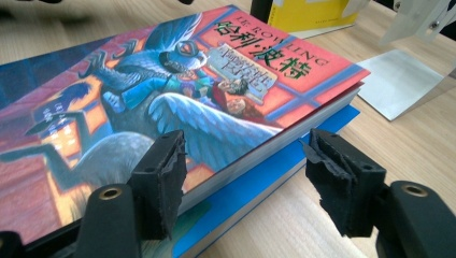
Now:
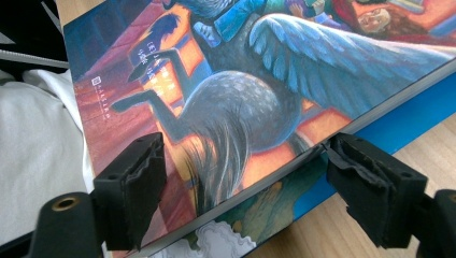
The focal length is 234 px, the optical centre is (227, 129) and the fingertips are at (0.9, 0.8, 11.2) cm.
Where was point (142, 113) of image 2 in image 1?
[33, 164]
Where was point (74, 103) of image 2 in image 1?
out of view
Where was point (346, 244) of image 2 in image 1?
out of view
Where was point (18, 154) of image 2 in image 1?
out of view
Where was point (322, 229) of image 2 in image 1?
out of view
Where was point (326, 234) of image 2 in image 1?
out of view
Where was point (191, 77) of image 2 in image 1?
[93, 135]
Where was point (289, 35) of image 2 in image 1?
[180, 109]
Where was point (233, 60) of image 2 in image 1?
[133, 124]
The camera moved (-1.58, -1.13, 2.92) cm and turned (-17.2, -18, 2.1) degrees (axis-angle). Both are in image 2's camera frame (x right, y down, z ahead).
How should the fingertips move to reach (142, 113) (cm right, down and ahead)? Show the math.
Match in image 1: (33, 164)
Lens distortion: small, but the point shifts too little to triangulate reliably
Depth by eye ≈ 11.8 cm
Right of the camera = (x − centre x) × depth ÷ focal length = (142 − 227) × 11.8 ÷ 234 = -4.3 cm
Down from the camera = (y − centre y) × depth ÷ focal length = (113 − 129) × 11.8 ÷ 234 = -0.8 cm
From the fingertips = (right, down, depth) − fingertips = (-4.3, -0.8, 11.8) − (0.9, 0.8, 11.2) = (-5.2, -1.6, 0.6) cm
Would the fingertips close on that exact spot? no
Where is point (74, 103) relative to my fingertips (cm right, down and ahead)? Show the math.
Match in image 1: out of view, so can't triangulate
Depth by eye ≈ 23.4 cm
Right of the camera = (x − centre x) × depth ÷ focal length = (74 − 227) × 23.4 ÷ 234 = -15.3 cm
Down from the camera = (y − centre y) × depth ÷ focal length = (103 − 129) × 23.4 ÷ 234 = -2.6 cm
From the fingertips = (right, down, depth) − fingertips = (-15.3, -2.6, 23.4) − (0.9, 0.8, 11.2) = (-16.2, -3.4, 12.2) cm
Would the fingertips close on that exact spot? no
